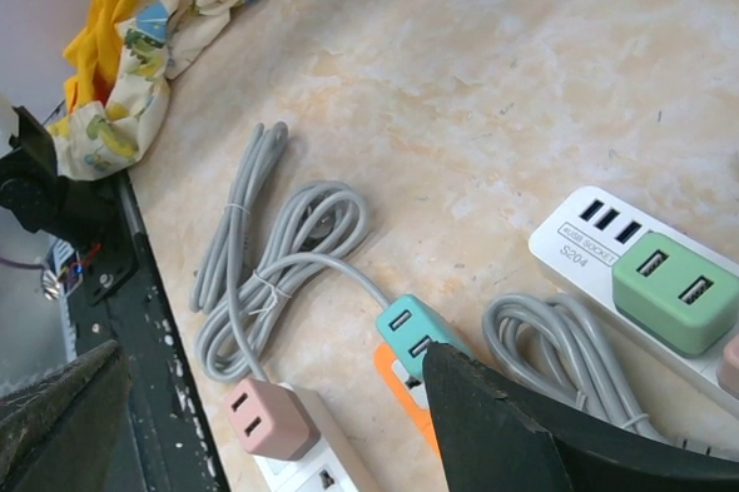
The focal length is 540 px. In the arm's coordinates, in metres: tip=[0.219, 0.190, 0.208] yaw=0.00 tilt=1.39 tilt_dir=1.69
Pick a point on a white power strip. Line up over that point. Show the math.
White power strip: at (579, 244)
Where the gripper would land: (479, 459)
Gap right in the picture ≈ 0.077 m
Gap up in the picture ≈ 0.095 m
Picture right, in the arm's axes = (cos(yaw), sin(yaw)) = (cos(0.00), sin(0.00)) = (1.000, 0.000)
Picture up, in the arm's axes = (-sin(yaw), cos(yaw)) = (0.000, 1.000)
Move = gap right · picture right + gap up · picture up = 0.077 · (1.000, 0.000) + 0.095 · (0.000, 1.000) = (0.077, 0.095) m
New position = tip + move = (0.219, 0.190) + (0.077, 0.095) = (0.296, 0.285) m
Distance to move = √(0.077² + 0.095²) = 0.122 m
Lined up before moving (within 0.02 m)? 0.122 ≥ 0.02, so no
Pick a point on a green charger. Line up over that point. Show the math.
Green charger: at (678, 294)
Where the gripper would land: (479, 459)
Gap right in the picture ≈ 0.105 m
Gap up in the picture ≈ 0.039 m
Picture right, in the arm's axes = (cos(yaw), sin(yaw)) = (cos(0.00), sin(0.00)) = (1.000, 0.000)
Picture up, in the arm's axes = (-sin(yaw), cos(yaw)) = (0.000, 1.000)
Move = gap right · picture right + gap up · picture up = 0.105 · (1.000, 0.000) + 0.039 · (0.000, 1.000) = (0.105, 0.039) m
New position = tip + move = (0.219, 0.190) + (0.105, 0.039) = (0.324, 0.229) m
Distance to move = √(0.105² + 0.039²) = 0.112 m
Lined up before moving (within 0.02 m)? 0.112 ≥ 0.02, so no
